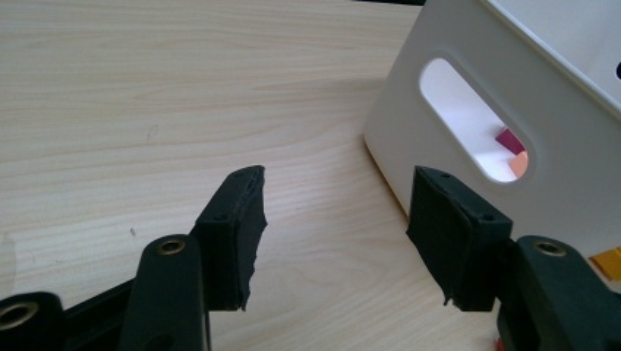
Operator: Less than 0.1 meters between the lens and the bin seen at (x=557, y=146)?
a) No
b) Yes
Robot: a) No
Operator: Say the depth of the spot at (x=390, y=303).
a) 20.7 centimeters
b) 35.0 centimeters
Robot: a) 20.7 centimeters
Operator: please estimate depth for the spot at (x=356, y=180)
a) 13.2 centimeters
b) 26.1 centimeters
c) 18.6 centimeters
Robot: b) 26.1 centimeters
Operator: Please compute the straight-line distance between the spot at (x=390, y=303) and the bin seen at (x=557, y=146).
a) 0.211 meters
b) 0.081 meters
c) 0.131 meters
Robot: c) 0.131 meters
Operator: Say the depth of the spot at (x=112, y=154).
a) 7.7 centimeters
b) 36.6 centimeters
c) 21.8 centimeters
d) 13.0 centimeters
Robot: c) 21.8 centimeters
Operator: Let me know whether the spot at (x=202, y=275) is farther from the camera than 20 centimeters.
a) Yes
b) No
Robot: b) No
